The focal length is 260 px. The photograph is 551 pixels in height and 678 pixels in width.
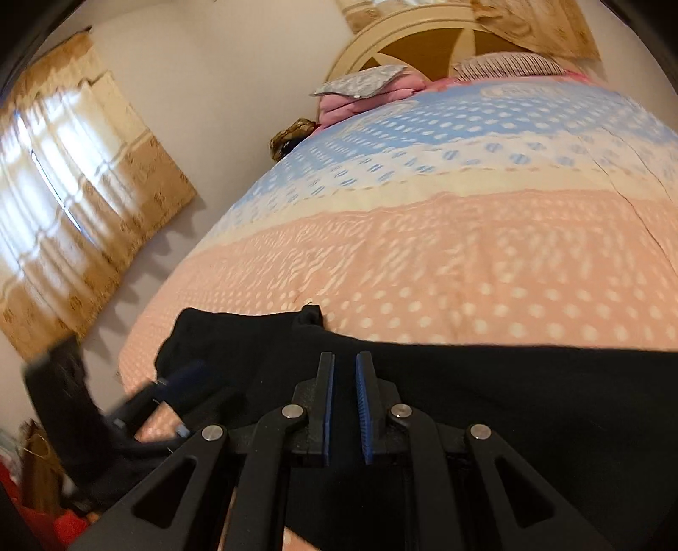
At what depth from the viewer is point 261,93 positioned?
1.494m

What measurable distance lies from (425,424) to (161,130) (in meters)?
1.841

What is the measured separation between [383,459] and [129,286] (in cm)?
155.2

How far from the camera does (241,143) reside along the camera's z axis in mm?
1582

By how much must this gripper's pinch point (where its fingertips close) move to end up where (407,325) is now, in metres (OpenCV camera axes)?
(0.044, -0.013, 0.043)

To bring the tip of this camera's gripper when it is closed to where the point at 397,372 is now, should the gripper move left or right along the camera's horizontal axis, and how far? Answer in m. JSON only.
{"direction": "right", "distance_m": 0.029}

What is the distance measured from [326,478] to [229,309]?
0.904 feet

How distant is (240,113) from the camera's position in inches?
60.07

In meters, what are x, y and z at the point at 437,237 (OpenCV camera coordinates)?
(0.089, -0.050, 0.225)

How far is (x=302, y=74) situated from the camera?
1.296 meters

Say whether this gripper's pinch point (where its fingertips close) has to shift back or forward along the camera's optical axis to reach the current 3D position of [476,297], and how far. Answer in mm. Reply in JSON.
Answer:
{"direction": "forward", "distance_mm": 28}

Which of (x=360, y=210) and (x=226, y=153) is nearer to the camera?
(x=360, y=210)

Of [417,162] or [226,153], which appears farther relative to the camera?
[226,153]

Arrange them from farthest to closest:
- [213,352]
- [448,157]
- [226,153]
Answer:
[226,153] → [448,157] → [213,352]

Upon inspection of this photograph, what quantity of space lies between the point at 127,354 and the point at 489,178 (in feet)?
2.563

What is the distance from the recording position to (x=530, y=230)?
0.174 m

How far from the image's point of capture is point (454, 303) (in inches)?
6.41

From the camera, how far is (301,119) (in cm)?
145.4

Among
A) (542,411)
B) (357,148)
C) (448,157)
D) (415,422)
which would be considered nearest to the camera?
(415,422)

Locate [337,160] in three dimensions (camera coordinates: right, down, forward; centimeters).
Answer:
(-1.0, -31.2, 56.4)

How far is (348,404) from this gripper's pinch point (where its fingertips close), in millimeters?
25

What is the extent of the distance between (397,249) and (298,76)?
1823 millimetres

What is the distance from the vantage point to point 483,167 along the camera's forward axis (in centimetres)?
27.1

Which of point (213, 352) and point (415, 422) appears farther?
point (213, 352)

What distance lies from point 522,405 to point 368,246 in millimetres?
211

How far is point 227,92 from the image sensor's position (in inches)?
55.21

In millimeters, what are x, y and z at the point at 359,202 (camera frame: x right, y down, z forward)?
(25, -126, 353)
